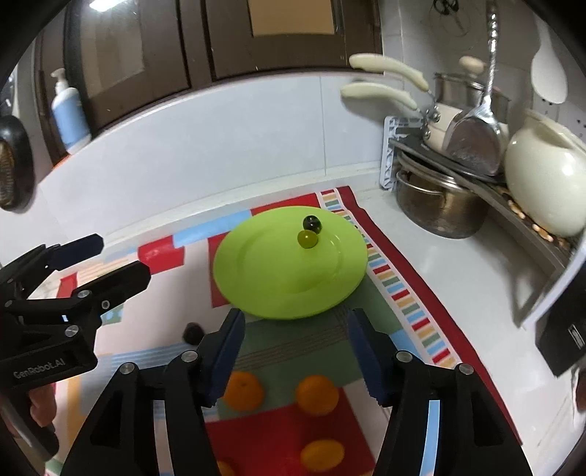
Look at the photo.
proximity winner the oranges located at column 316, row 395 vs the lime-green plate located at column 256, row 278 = The oranges
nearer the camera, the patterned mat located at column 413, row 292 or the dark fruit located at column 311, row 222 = The patterned mat
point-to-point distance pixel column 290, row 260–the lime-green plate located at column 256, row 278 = 56 millimetres
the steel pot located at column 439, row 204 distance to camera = 307 millimetres
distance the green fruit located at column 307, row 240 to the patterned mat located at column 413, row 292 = 169 millimetres
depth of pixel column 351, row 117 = 362 millimetres
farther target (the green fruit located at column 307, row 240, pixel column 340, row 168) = Pixel column 340, row 168
